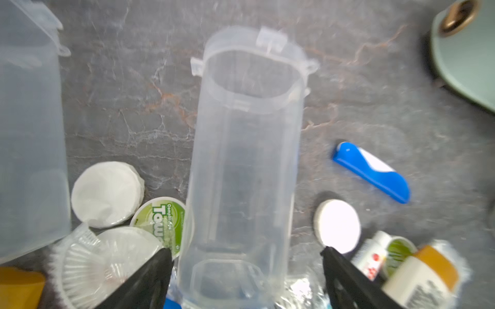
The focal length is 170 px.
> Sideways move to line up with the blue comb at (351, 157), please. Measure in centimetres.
right 11.4
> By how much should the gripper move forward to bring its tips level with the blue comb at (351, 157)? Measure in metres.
0.104
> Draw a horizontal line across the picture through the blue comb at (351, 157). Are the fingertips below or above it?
below
